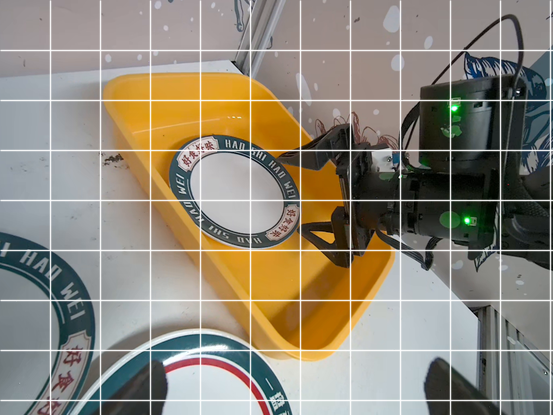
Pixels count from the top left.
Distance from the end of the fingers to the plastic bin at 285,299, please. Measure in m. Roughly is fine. 0.24 meters
